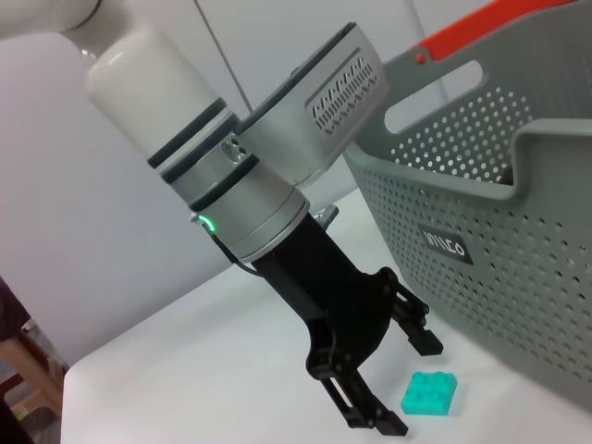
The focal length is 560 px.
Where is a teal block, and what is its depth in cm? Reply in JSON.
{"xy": [428, 393], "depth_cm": 38.2}
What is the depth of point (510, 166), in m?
0.558
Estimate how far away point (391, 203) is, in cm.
41.2
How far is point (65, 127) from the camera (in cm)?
67.7
